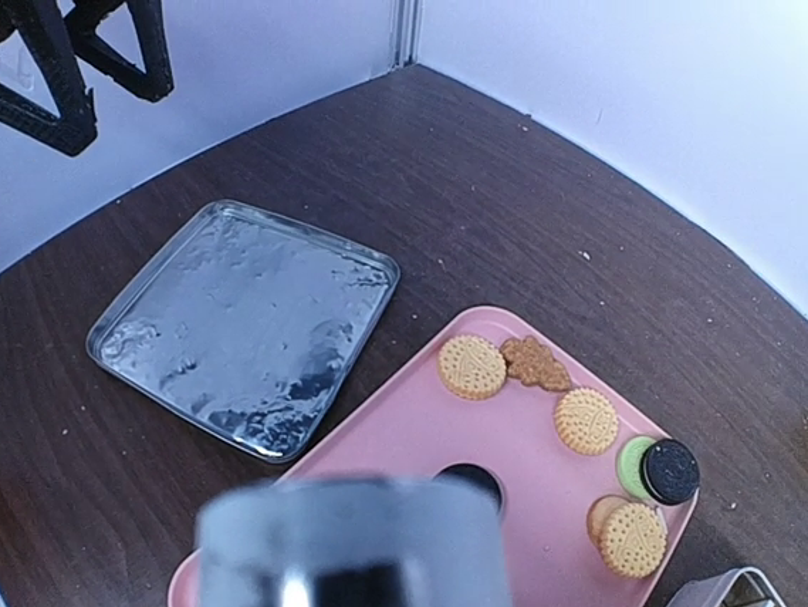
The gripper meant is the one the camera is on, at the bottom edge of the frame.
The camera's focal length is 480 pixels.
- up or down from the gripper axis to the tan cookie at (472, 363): Down.
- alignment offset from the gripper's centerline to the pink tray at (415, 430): 3.2 centimeters right; 8.8 centimeters down.
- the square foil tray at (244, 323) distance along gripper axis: 25.6 centimeters.
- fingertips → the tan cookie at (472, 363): 24.2 centimeters.
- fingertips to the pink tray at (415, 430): 21.2 centimeters.
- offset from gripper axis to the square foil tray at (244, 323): 8.7 centimeters left; 4.1 centimeters down.
